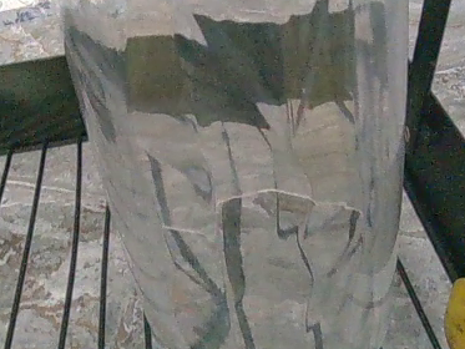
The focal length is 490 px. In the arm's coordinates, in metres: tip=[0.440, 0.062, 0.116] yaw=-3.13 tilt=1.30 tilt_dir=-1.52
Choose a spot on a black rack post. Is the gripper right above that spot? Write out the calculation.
Black rack post: pixel (436, 11)
Going straight down, the gripper lands: below the picture
Gap right in the picture: about 0.071 m
Gap up in the picture: about 0.078 m
Picture right, in the arm's axes = (cos(yaw), sin(yaw)) = (cos(-3.13), sin(-3.13)) = (-1.000, -0.012)
Picture up, in the arm's axes = (-sin(yaw), cos(yaw)) = (0.012, -1.000)
Move = gap right * picture right + gap up * picture up = 0.071 * (-1.000, -0.012) + 0.078 * (0.012, -1.000) = (-0.070, -0.079) m
New position = tip + move = (0.440, 0.062) + (-0.070, -0.079) = (0.370, -0.017) m
Length of the move = sqrt((-0.070)^2 + (-0.079)^2) = 0.106 m
Lined up (within 0.02 m)? 0.106 >= 0.02, so no
